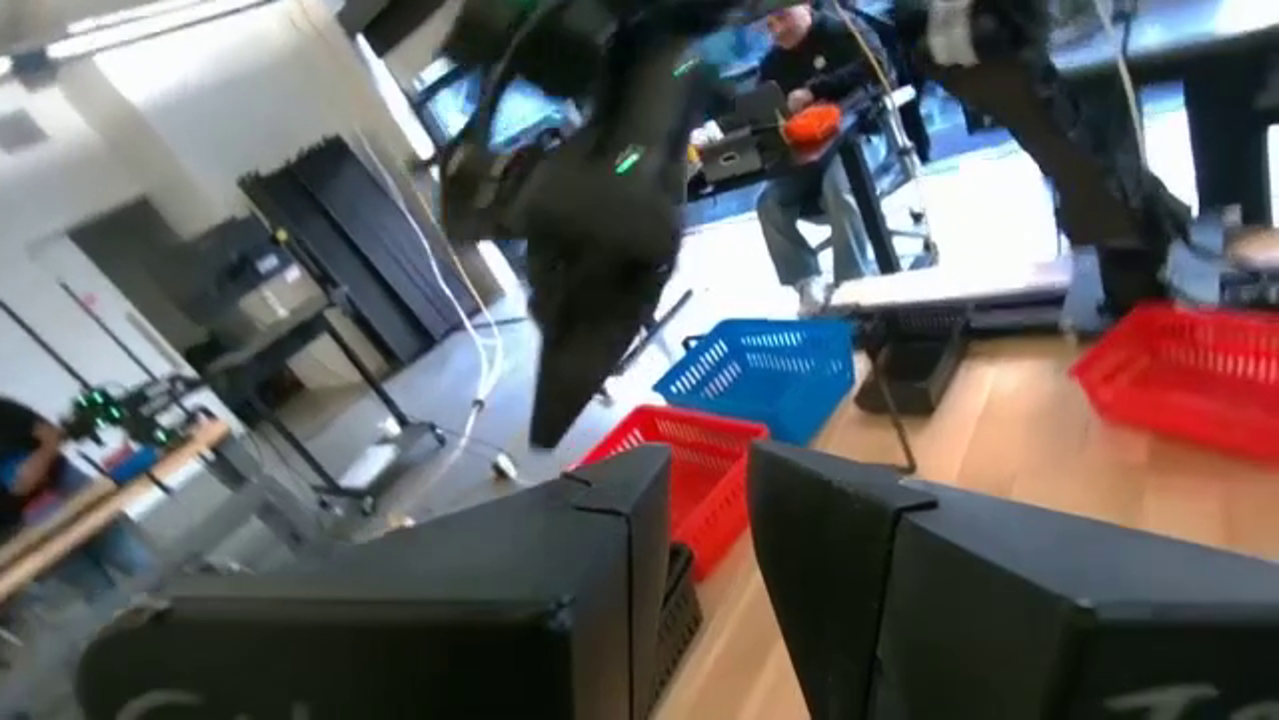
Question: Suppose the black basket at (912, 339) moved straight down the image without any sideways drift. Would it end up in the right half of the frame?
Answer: yes

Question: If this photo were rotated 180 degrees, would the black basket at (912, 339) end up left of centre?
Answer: yes

